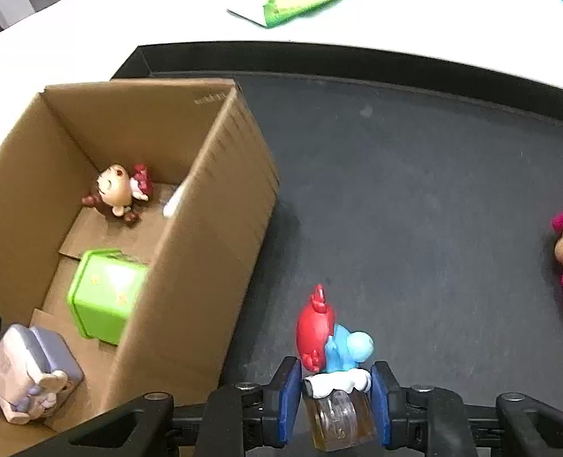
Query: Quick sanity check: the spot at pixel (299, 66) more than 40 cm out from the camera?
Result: No.
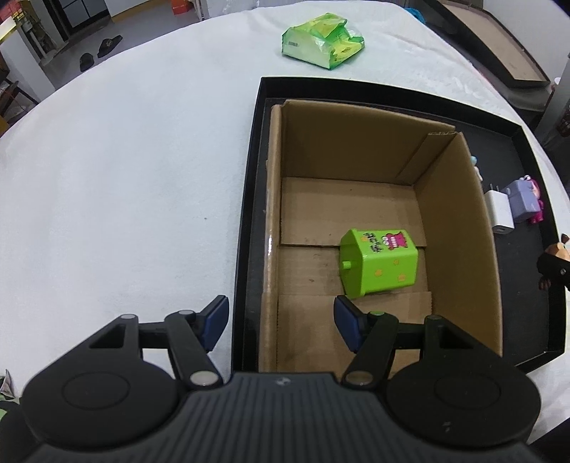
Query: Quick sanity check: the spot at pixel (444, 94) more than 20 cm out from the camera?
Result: Yes.
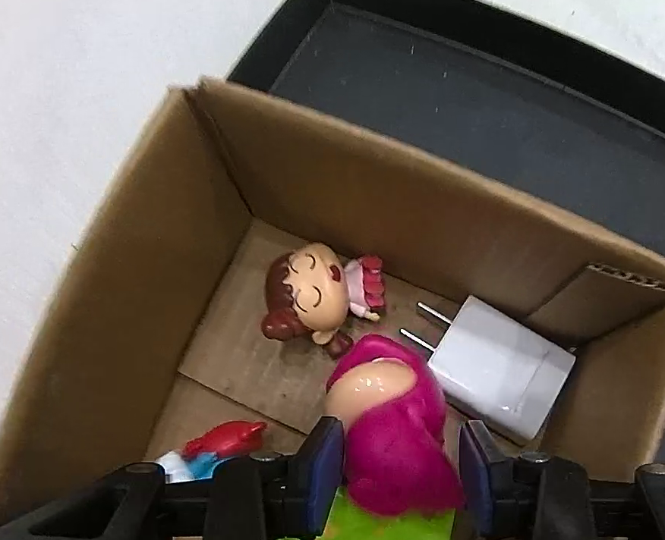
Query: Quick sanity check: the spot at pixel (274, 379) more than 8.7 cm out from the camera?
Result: Yes.
